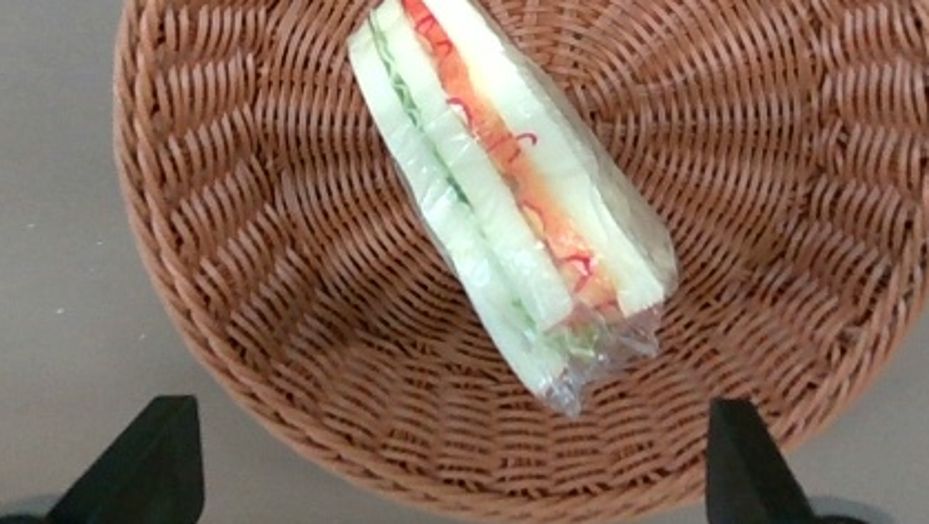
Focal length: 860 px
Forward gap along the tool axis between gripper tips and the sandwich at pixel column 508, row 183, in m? 0.090 m
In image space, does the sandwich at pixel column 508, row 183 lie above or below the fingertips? Above
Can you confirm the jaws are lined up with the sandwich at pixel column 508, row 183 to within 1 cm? No
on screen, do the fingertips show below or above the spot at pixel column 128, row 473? Above
